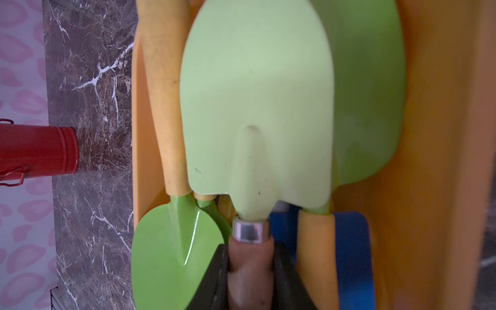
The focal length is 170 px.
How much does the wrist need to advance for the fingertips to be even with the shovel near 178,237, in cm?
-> 1.8cm.
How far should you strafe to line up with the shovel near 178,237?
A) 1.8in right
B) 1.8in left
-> B)
